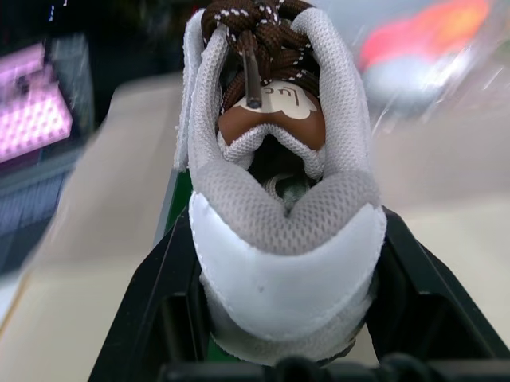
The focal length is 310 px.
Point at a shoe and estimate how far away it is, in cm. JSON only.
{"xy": [288, 219], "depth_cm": 5.9}
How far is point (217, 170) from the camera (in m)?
0.065
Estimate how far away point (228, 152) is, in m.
0.079
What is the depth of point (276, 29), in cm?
8.5
